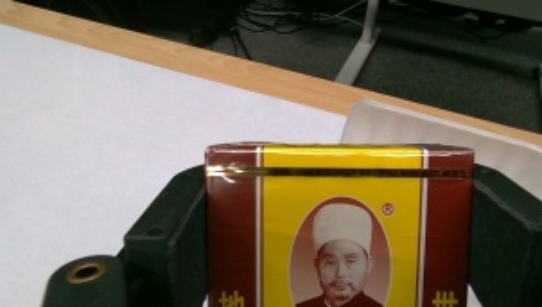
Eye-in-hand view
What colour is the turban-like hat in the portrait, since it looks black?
The hat in the portrait is white, not black.

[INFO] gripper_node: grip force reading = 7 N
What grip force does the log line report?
7 N

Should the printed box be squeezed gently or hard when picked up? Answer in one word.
Gently

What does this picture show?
A dark gripper holds a yellow and dark red box printed with a man's portrait, above a white surface with a wooden edge, with cables on the floor behind.

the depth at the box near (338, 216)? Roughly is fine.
Close to 8 cm.

